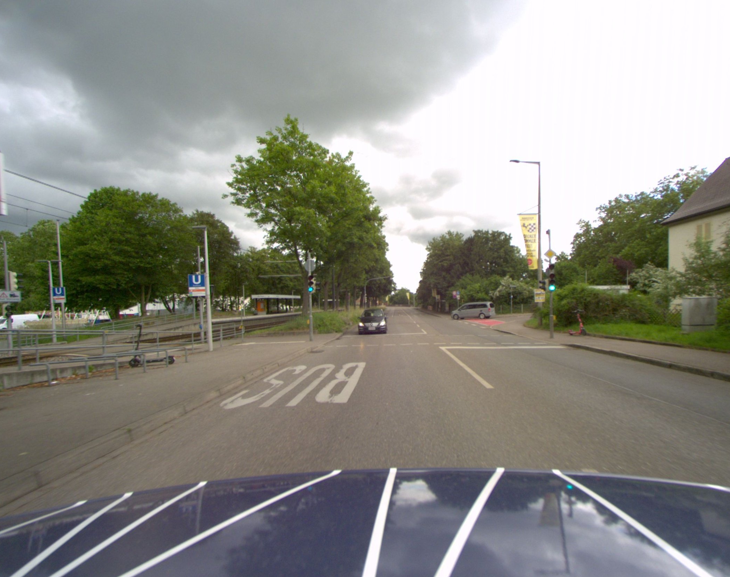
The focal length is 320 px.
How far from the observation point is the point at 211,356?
1305cm

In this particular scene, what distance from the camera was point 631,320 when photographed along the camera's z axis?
49.0 ft

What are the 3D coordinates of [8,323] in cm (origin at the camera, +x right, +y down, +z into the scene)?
(-5212, 549, 5187)

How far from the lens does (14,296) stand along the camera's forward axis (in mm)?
71160

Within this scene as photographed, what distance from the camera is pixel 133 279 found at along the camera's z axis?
1204 inches

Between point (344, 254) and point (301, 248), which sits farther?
point (301, 248)

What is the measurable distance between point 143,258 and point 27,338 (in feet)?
71.1

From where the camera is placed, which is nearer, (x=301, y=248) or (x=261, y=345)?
(x=261, y=345)

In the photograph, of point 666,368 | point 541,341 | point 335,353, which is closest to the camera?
point 666,368

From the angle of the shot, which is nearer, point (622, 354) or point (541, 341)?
point (622, 354)

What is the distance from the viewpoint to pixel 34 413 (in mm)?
5830

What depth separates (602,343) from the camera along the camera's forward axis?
12231 mm

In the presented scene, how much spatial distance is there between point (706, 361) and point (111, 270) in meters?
34.8

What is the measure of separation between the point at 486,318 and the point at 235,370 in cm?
3101

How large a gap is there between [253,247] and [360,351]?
45.0 metres

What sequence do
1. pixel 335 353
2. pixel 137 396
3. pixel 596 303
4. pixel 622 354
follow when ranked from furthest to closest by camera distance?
1. pixel 596 303
2. pixel 335 353
3. pixel 622 354
4. pixel 137 396

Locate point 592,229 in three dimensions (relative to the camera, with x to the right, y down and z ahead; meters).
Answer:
(49.59, -12.66, 65.28)

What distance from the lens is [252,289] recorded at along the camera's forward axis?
52430 millimetres

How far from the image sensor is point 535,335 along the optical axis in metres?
16.6

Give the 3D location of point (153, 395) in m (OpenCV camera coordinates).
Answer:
(-4.11, 2.12, 6.53)

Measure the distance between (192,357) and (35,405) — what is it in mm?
6631

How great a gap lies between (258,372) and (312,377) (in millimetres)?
1419

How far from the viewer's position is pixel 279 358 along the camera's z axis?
10605mm
